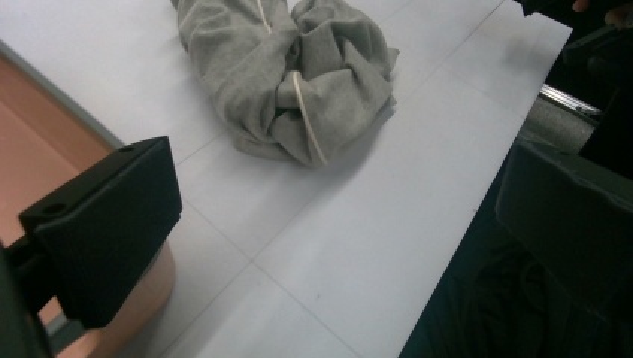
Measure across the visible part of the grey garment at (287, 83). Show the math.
Actual size ≈ 15.0 cm
Edges: (202, 83), (388, 83)
Size in the image = 388 − 202 = 186 px
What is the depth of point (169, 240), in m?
0.210
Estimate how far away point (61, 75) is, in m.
0.271
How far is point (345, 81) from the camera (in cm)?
23.8
